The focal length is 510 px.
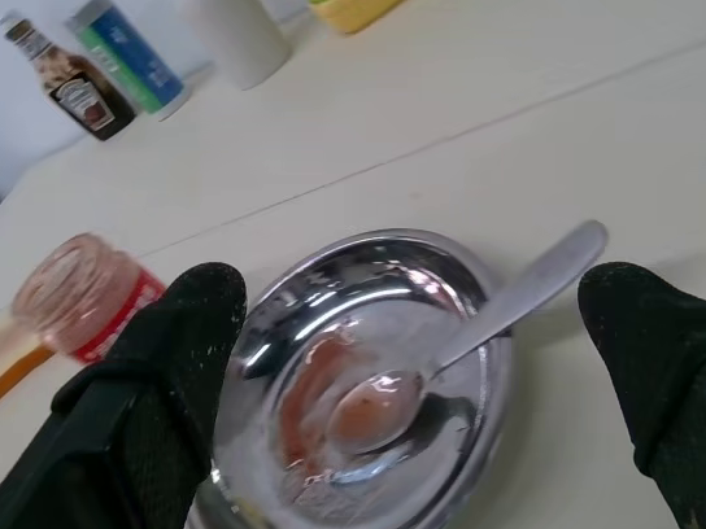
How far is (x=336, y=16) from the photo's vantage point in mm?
470

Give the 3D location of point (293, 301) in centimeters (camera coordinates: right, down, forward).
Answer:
(-2.9, 1.8, 25.1)

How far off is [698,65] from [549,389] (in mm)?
176

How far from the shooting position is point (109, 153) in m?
0.69

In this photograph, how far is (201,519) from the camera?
187 millimetres

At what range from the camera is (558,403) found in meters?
0.16

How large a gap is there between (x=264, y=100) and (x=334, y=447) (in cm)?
39.2

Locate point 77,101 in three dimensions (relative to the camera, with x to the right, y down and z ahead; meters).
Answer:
(-0.386, -0.228, 0.707)

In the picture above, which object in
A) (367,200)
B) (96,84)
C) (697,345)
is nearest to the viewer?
(697,345)

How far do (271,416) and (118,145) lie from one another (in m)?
0.59

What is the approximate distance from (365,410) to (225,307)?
122mm

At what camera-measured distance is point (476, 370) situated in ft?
0.57

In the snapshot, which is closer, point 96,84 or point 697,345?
point 697,345

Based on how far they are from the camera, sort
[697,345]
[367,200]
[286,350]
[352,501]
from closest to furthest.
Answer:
[697,345] < [352,501] < [286,350] < [367,200]

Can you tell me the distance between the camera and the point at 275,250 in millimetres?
319

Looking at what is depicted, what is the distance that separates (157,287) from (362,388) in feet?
0.45

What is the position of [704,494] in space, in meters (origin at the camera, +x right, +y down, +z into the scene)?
(0.047, 0.031, 0.068)

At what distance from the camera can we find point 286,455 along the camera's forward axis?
0.686 feet

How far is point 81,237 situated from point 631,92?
28.7 cm

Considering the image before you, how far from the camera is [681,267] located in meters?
0.17

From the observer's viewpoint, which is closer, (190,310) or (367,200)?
(190,310)

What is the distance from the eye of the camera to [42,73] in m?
0.69

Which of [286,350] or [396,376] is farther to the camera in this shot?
[286,350]
